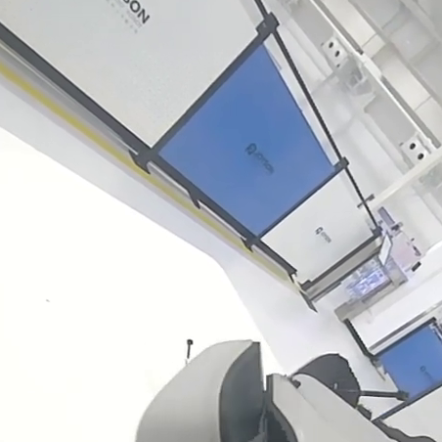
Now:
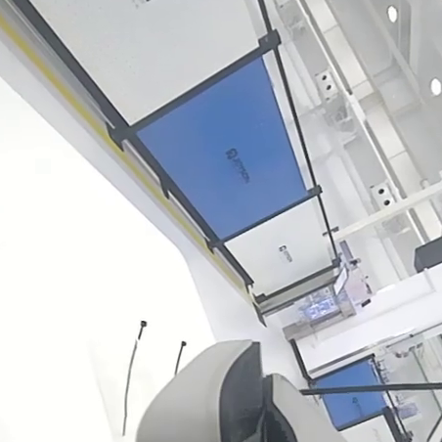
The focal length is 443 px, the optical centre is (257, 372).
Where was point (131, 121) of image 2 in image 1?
[151, 143]
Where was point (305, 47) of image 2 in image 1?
[305, 19]
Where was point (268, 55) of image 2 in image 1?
[268, 39]
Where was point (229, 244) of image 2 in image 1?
[266, 239]
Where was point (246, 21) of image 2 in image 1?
[241, 11]
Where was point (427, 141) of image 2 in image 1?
out of view
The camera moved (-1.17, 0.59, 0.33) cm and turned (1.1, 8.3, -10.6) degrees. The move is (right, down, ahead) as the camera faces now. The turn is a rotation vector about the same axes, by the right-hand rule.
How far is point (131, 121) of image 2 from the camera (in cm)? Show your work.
In image 1: (151, 143)
Lens distortion: small
Corrected for the turn = (151, 143) rotated by (-1.1, -8.3, 10.6) degrees = (128, 123)
Disparity in x = 128 − 131 = -3 px, too small to triangulate
Depth by eye ≈ 225.2 cm
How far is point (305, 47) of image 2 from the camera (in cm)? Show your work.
In image 1: (305, 19)
Lens distortion: small
Corrected for the turn = (305, 19) rotated by (-1.1, -8.3, 10.6) degrees = (302, 46)
Disparity in x = 302 − 305 = -3 px, too small to triangulate
Depth by eye ≈ 507.4 cm
